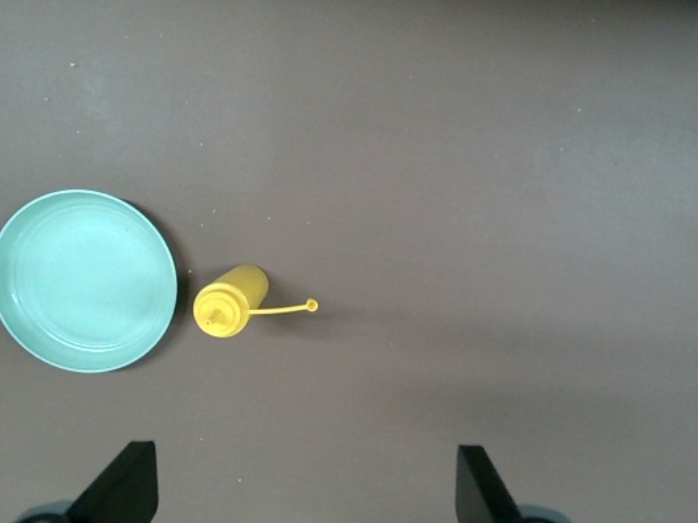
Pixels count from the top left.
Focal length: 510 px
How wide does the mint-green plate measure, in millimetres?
198

